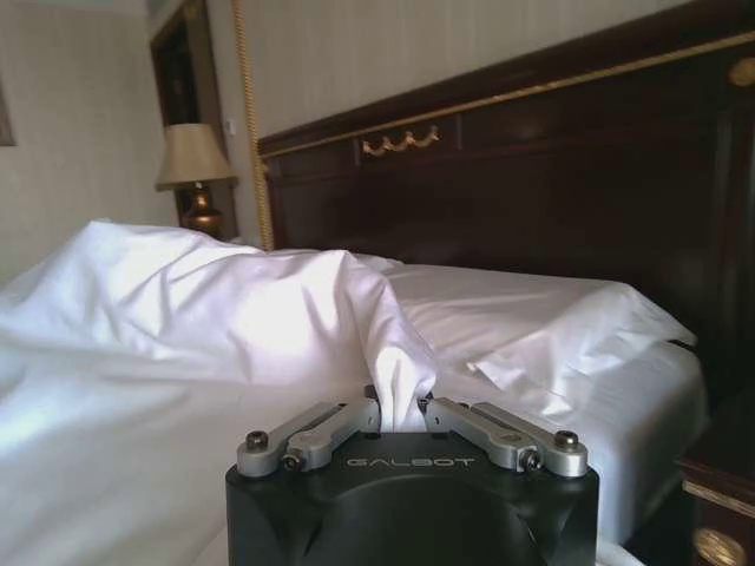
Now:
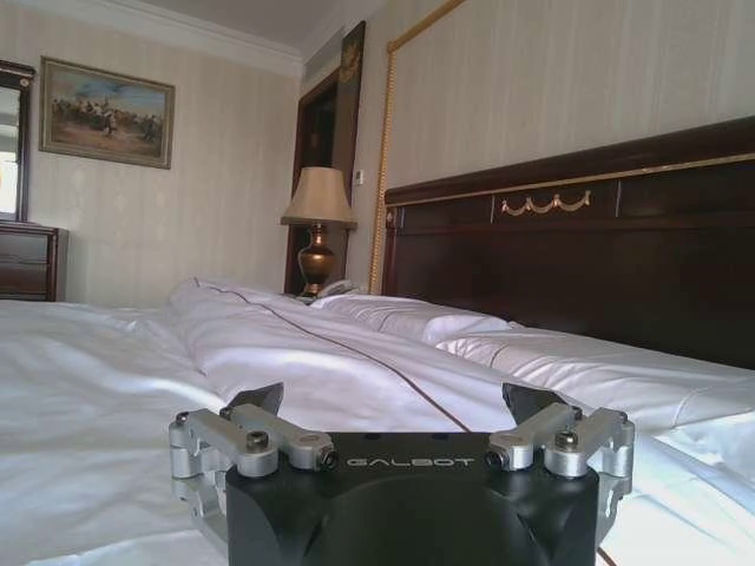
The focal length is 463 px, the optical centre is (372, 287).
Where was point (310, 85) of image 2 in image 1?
[158, 24]
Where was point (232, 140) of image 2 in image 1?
[83, 101]
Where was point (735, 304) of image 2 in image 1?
[558, 221]
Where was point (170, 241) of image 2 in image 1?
[40, 225]
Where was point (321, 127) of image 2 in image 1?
[182, 72]
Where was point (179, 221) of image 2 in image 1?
[45, 201]
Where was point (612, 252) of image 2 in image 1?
[462, 184]
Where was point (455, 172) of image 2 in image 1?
[319, 115]
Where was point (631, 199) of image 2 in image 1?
[470, 132]
